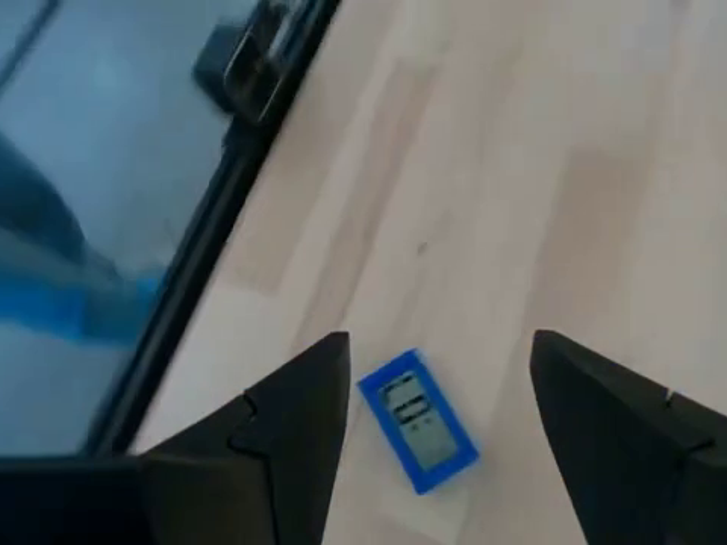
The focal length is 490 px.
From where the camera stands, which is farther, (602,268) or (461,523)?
(602,268)

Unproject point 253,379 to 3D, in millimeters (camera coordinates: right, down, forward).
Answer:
(-63, 62, 292)

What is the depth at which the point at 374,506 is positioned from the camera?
0.251 metres

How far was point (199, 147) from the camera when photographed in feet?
4.274

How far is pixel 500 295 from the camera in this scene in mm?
269

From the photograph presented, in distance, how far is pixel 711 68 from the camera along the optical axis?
0.281m

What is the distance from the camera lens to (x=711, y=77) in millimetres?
279

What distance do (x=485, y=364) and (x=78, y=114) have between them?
1579 millimetres

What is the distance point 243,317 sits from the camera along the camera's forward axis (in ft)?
1.009

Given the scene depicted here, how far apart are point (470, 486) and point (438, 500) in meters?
0.017

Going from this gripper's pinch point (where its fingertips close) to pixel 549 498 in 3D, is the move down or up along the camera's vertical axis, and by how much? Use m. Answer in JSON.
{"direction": "down", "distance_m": 0.091}

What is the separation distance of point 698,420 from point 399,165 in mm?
268

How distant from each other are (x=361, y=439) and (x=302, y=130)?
0.684 feet

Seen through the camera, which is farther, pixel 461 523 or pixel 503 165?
pixel 503 165

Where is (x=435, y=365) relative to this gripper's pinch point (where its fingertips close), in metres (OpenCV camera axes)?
(0.020, 0.033, 0.158)

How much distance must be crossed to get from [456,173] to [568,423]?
0.772ft

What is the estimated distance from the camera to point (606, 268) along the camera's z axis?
0.848 feet

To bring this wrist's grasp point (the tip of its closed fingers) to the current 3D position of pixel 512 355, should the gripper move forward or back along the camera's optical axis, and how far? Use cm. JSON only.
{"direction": "forward", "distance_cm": 14.9}

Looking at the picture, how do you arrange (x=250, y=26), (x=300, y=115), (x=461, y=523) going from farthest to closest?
1. (x=300, y=115)
2. (x=250, y=26)
3. (x=461, y=523)

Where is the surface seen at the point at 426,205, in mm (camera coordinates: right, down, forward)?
(39, -41, 300)

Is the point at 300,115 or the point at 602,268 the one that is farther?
the point at 300,115

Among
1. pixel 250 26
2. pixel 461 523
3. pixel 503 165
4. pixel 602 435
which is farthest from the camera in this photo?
pixel 250 26

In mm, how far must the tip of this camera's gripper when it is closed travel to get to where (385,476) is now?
170

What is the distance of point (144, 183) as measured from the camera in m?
1.302

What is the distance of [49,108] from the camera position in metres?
1.508

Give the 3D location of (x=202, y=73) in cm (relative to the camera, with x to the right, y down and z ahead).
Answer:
(-10.1, -12.5, 31.6)

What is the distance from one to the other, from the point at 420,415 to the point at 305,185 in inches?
6.58
